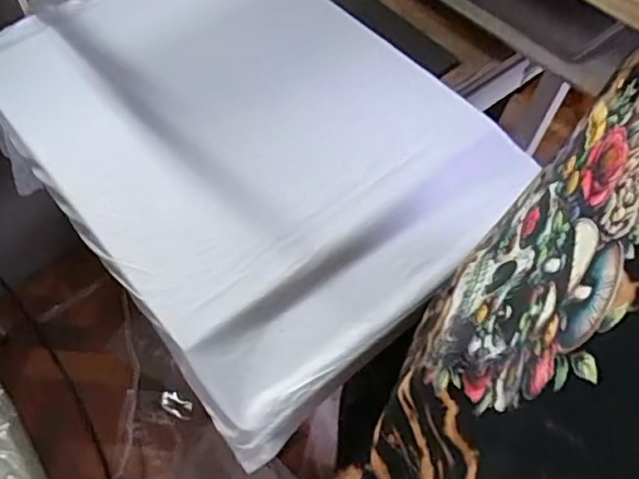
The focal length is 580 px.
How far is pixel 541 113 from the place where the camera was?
46.51 inches

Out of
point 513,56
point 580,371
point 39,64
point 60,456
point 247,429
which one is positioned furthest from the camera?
point 60,456

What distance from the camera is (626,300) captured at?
20.4 centimetres

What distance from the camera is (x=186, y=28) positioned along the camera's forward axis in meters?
0.734

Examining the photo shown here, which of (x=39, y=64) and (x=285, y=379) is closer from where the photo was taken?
(x=285, y=379)

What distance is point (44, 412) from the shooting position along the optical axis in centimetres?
134.1

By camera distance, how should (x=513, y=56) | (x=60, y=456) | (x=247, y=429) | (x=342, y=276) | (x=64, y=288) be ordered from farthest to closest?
(x=64, y=288) → (x=60, y=456) → (x=513, y=56) → (x=342, y=276) → (x=247, y=429)

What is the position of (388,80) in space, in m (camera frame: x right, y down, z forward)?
(0.079, -0.188, 0.698)

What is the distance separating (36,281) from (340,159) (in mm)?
1156

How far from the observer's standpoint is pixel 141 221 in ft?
1.867

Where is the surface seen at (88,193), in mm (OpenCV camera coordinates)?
(-237, -47, 569)

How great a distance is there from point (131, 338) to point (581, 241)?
135.5 cm

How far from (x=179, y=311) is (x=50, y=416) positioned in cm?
104.6

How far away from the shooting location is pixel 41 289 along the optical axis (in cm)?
147.0

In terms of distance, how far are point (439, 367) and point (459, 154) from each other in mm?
353

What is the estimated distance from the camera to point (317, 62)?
71.1 cm

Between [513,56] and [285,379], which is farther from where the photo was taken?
[513,56]

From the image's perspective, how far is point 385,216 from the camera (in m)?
0.589

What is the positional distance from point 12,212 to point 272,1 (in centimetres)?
92.9

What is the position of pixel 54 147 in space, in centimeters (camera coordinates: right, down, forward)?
(-28.3, -9.8, 59.0)

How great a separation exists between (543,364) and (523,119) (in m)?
1.039

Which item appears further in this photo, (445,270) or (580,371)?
(445,270)

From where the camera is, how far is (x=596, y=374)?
203 millimetres
